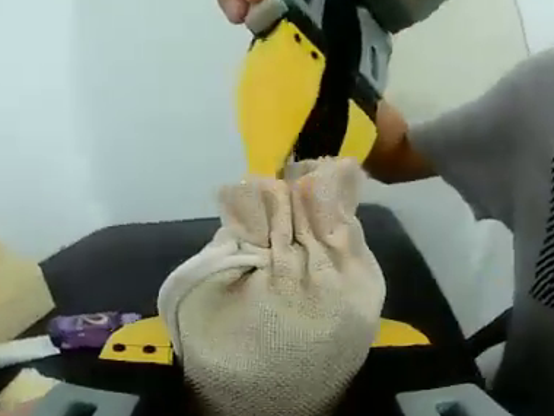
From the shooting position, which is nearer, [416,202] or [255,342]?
[255,342]

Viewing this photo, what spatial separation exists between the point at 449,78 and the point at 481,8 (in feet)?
0.68

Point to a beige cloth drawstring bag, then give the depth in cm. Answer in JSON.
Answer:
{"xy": [274, 318], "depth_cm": 7.3}

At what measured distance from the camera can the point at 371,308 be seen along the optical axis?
0.260ft

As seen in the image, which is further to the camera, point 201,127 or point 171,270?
point 201,127

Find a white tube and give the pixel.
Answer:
[12,351]

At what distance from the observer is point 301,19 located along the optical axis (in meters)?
0.10

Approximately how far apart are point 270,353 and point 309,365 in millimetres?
11

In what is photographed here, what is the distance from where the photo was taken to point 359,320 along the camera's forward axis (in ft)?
0.25

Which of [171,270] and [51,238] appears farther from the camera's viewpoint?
[51,238]

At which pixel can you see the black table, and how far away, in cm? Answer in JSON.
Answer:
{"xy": [121, 260], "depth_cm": 50.1}

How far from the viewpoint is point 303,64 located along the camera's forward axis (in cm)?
9.6

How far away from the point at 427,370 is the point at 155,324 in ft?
0.28

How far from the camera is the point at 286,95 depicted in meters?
0.09

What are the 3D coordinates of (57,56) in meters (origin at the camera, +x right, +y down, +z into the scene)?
(-0.541, -0.364, 0.550)

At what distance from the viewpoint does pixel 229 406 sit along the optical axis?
0.232ft

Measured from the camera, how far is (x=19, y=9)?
39.8cm

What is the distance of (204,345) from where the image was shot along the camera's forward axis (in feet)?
0.24

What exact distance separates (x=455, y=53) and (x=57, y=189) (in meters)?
0.94

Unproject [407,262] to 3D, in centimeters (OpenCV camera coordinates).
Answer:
(16.7, 7.1, 36.7)

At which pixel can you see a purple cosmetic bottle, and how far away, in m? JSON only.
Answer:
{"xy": [92, 329], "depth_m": 0.257}
